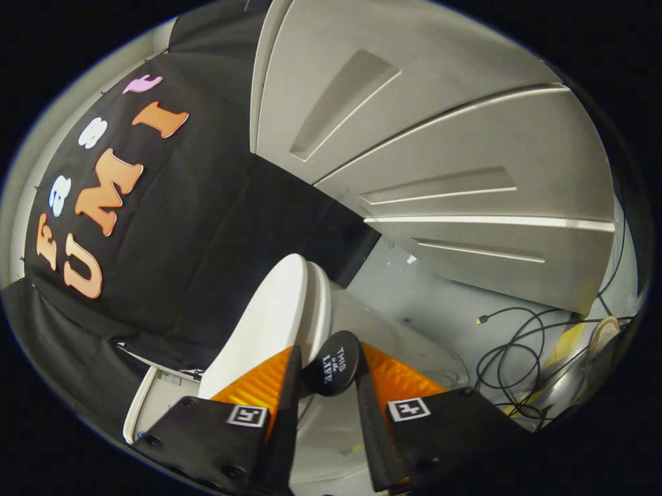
Operator: Along the camera's depth axis, how much farther is the black cloth wall at <186, 228> than the pale floor at <427, 289>?
Robot: Around 261 mm deeper.
Operator: depth from camera for point <267, 116>
Robot: Maybe 199 mm.
Operator: Next: point <165, 396> or point <157, 319>, which is closer to the camera?
Robot: That would be point <165, 396>.
Operator: how far past point <153, 204> is point <169, 364>, depth-wise
Robot: Around 172 mm deeper.
